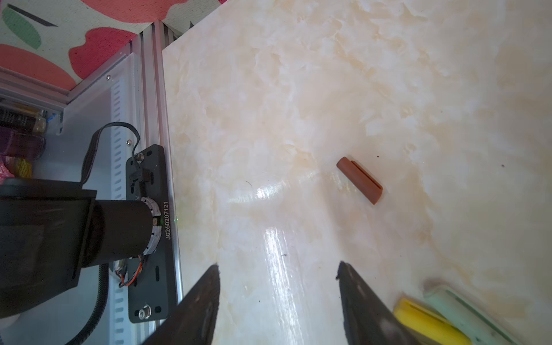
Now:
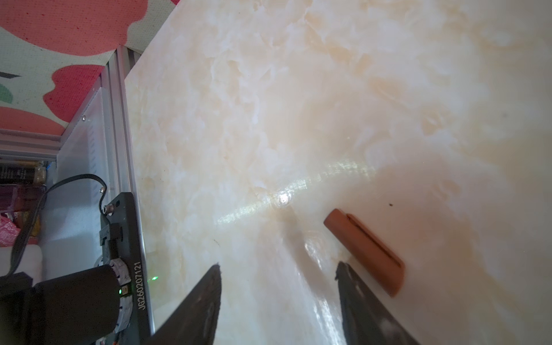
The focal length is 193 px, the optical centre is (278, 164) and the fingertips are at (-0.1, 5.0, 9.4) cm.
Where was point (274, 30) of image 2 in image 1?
[312, 39]
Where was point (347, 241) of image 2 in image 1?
[350, 176]
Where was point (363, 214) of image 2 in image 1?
[361, 160]
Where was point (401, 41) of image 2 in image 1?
[394, 64]
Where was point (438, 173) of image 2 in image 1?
[406, 140]
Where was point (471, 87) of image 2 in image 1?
[427, 95]
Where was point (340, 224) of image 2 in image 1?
[346, 167]
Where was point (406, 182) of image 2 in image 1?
[388, 144]
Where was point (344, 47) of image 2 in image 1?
[359, 60]
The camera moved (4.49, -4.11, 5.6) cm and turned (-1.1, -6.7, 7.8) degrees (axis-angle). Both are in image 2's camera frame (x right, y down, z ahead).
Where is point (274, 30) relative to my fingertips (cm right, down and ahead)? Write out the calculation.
Match in image 1: (312, 39)
Lens distortion: small
Corrected for the turn = (312, 39) rotated by (1.1, 6.7, -7.8) degrees = (318, 26)
Parallax in x = 318 - 274 = 44 px
Pixels from centre = 318 - 278 = 40 px
Depth = (focal length * move right - pixels from centre * move ahead) / parallax = (193 * 4.49 - 40 * 5.6) / 44 = (866.57 - 224) / 44 = 642.57 / 44 = 14.6 cm
Right of the camera ~ -0.3 cm
Down from the camera ~ -9.5 cm
Offset = (right, down, depth) - fingertips = (-0.3, -9.5, 14.6) - (-0.1, 5.0, 9.4) = (-0.2, -14.5, 5.2) cm
Is that point where the fingertips would close? no
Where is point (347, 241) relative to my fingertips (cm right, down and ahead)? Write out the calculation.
Match in image 1: (350, 176)
Lens distortion: small
Corrected for the turn = (350, 176) rotated by (1.1, 6.7, -7.8) degrees = (378, 161)
Parallax in y = 161 - 241 = -80 px
Pixels from centre = 161 - 164 = -3 px
Depth = (focal length * move down - pixels from centre * move ahead) / parallax = (193 * (-4.11) - (-3) * 5.6) / (-80) = (-793.23 - (-16.8)) / (-80) = -776.43 / (-80) = 9.7 cm
Right of the camera ~ 3.4 cm
Down from the camera ~ 3.6 cm
Offset = (right, down, depth) - fingertips = (3.4, 3.6, 9.7) - (-0.1, 5.0, 9.4) = (3.5, -1.4, 0.3) cm
Is that point where the fingertips would close? maybe
